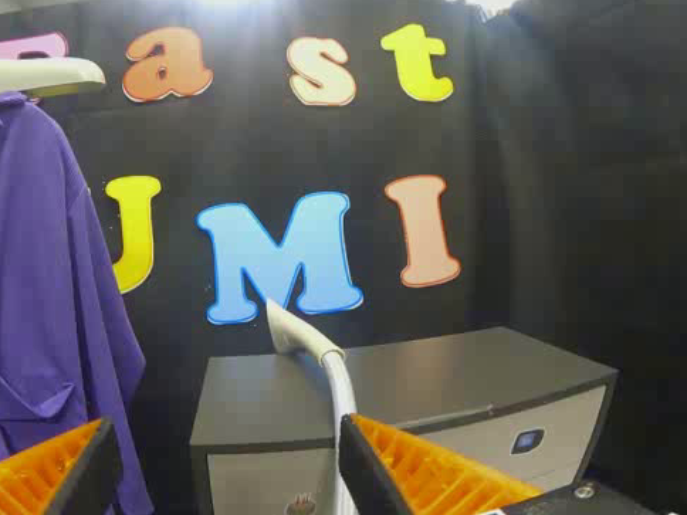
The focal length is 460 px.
The additional distance from the camera to the spot at (410, 162), beyond the spot at (40, 82), is 27.7 inches.
The distance from the camera to the spot at (298, 477) is 17.1 inches.
Comparing how far the spot at (206, 467) and the spot at (257, 206) are from the camera, the farther is the spot at (257, 206).
The range from the camera to the spot at (406, 297) is 43.5 inches.
The distance separating the spot at (40, 82) and the spot at (298, 477) is roughly 23.2 inches.
Between the spot at (410, 162) and the spot at (0, 111), the distance is 36.3 inches.
Relative to the camera, the spot at (0, 111) sits at a depth of 15.1 inches.
